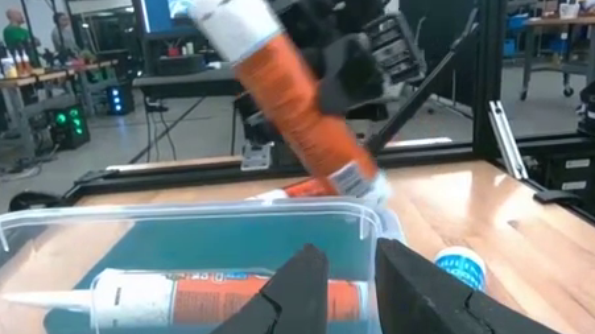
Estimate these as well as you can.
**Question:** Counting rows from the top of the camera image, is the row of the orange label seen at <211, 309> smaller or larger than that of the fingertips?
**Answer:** Larger

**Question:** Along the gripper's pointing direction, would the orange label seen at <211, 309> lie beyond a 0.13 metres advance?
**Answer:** No

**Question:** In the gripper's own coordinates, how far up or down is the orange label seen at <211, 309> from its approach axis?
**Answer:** Down 0.080 metres

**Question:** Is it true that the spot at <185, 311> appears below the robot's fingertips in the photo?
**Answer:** Yes

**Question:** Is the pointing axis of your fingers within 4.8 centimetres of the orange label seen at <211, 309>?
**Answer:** No

